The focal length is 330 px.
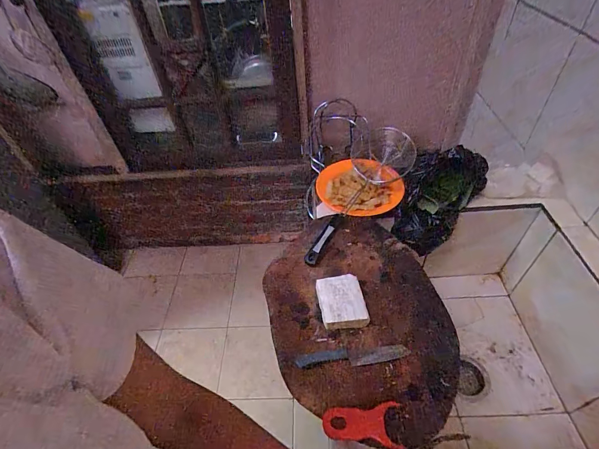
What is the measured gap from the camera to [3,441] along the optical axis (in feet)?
0.488

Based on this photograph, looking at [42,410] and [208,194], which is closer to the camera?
[42,410]

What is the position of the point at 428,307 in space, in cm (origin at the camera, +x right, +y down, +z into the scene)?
(23.3, 15.0, 59.6)

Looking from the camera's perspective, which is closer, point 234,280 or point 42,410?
point 42,410

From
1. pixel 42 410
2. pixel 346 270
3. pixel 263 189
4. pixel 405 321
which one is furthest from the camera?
pixel 263 189

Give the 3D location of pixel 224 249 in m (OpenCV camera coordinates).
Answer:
(-0.377, 0.125, 1.669)

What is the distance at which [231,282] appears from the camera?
1633mm

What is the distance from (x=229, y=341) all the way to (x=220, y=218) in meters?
0.609

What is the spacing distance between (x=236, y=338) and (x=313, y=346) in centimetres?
100.5

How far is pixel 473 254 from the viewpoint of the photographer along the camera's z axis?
0.922 metres

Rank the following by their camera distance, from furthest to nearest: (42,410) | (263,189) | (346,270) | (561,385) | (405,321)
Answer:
(263,189)
(561,385)
(346,270)
(405,321)
(42,410)

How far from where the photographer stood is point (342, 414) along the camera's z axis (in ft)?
1.592

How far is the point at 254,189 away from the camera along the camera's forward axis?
5.162 ft

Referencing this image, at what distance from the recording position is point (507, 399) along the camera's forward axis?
0.762 meters

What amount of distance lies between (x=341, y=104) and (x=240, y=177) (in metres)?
0.596

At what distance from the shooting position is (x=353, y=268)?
2.159 feet

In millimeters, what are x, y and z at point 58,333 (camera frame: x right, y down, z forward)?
(-141, 64, 193)

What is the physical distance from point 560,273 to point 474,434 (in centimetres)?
41.1

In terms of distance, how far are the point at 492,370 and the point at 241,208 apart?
122.6 centimetres

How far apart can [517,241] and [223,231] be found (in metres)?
1.333

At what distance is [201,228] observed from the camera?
1730 millimetres

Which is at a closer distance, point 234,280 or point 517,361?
point 517,361

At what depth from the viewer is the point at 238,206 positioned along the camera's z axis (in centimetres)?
165.3
